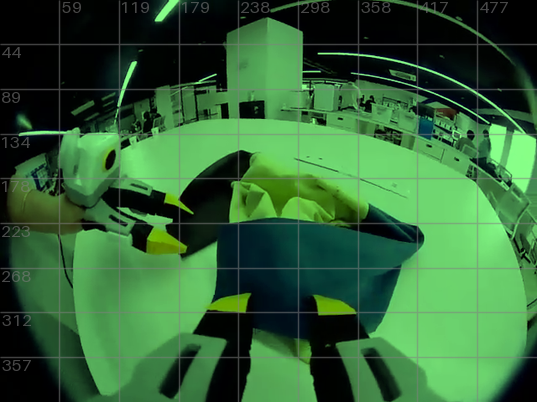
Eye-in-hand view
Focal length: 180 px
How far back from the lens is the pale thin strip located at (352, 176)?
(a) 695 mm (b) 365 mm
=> b
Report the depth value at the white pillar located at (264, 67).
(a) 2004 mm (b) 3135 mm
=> a
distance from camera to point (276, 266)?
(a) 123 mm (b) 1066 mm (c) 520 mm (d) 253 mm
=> a
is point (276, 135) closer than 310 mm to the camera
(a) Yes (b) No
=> b
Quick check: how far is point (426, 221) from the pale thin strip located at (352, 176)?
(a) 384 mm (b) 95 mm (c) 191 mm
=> c
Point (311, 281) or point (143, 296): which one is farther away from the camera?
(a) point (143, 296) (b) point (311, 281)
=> a
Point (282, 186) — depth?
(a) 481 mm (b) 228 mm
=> b
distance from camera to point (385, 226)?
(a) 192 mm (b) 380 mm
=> a
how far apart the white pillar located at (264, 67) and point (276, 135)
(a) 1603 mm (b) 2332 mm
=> b
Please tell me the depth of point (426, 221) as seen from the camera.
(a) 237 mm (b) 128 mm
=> a
